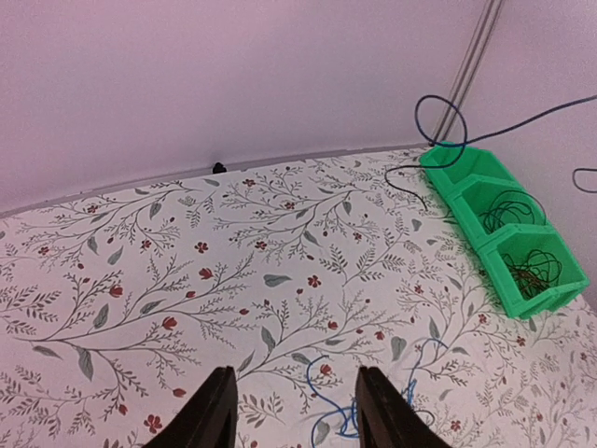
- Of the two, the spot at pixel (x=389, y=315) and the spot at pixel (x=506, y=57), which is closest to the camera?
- The spot at pixel (x=389, y=315).
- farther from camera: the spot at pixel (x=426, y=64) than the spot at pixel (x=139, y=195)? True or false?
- True.
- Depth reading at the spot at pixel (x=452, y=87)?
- Approximately 66.2 centimeters.
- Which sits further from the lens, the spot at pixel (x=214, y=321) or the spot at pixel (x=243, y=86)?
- The spot at pixel (x=243, y=86).
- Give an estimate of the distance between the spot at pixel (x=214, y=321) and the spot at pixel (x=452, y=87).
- Approximately 72.2 centimeters.
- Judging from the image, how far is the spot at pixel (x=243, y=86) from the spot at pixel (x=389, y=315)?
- Approximately 37.6 centimeters.
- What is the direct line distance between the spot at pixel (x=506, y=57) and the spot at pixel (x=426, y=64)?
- Approximately 20.4 centimeters.
